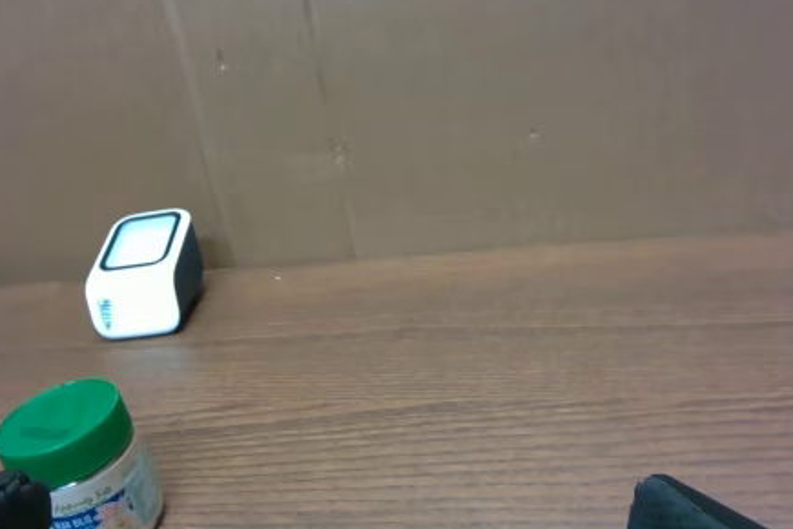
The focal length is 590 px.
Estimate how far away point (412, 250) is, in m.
0.642
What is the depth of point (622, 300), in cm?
48.5
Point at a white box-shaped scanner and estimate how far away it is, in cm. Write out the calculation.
Location: (143, 287)
Edges: (88, 280), (202, 267)
Apparent size = √((202 - 88)² + (280 - 267)²) = 115 px
Real size ≈ 11.2 cm
Depth = focal length · real size / apparent size = 590 · 11.2 / 115 = 57.5 cm
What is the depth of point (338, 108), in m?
0.590
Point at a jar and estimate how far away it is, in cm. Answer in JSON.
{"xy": [66, 436], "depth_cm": 29.9}
